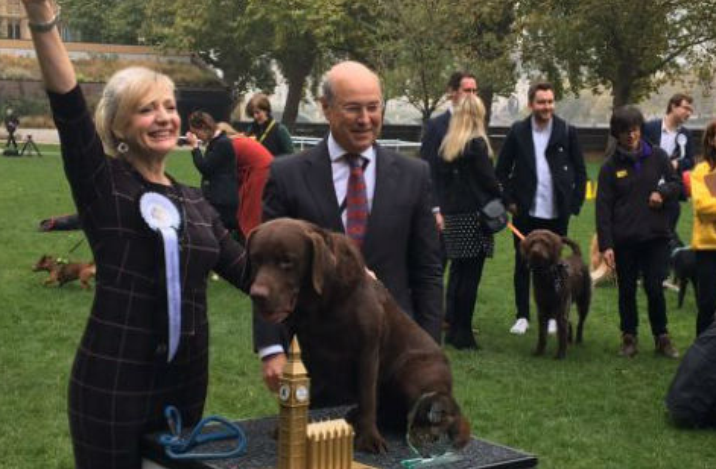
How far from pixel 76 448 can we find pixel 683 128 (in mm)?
9507

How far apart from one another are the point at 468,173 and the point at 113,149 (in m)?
6.23

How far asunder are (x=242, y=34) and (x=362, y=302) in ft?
169

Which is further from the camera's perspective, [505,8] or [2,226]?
[505,8]

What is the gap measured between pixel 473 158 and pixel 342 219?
221 inches

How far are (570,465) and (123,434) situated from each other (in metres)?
3.85

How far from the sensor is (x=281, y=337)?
367cm

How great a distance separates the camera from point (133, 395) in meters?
3.63

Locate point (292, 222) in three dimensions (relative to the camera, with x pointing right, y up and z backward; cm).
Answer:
(-18, 3, -309)

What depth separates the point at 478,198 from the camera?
378 inches

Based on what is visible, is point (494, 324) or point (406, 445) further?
point (494, 324)

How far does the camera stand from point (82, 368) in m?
3.67

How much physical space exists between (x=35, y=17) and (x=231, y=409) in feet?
16.1

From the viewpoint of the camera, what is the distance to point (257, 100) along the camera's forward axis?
39.4ft

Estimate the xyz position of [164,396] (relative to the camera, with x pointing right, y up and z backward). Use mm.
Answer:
(-632, -533, -3708)

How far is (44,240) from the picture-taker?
16.7 meters

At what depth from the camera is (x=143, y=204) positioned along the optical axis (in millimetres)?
3571

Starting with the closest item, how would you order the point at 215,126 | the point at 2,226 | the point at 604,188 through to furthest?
the point at 604,188 < the point at 215,126 < the point at 2,226

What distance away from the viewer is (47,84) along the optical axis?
3.39m

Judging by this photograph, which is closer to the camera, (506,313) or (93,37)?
(506,313)

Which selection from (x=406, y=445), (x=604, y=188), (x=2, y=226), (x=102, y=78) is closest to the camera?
(x=406, y=445)

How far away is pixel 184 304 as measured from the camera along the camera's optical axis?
367 cm

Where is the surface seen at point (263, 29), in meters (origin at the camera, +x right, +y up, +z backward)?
(-4.42, 9.64, -53.30)
